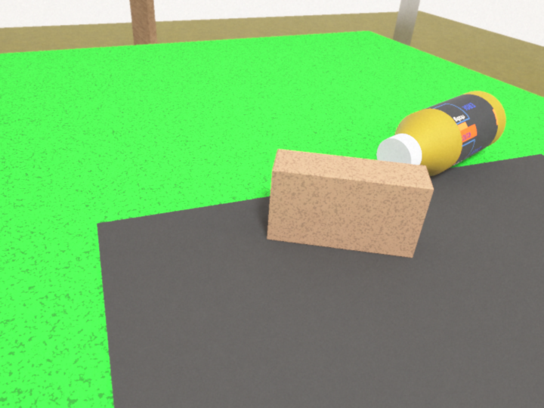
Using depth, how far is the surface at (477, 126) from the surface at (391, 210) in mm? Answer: 148 mm
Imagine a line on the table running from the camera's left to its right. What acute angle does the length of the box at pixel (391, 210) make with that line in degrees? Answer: 7°
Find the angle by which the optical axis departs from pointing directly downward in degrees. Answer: 56°
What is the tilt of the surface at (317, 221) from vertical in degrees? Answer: 0°
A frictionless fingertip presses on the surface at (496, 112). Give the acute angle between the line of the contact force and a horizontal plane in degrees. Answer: 42°
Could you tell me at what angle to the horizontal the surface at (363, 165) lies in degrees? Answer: 0°
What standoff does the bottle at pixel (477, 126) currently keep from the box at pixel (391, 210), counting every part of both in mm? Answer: 45 mm
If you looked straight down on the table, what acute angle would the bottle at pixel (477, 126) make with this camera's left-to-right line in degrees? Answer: 41°
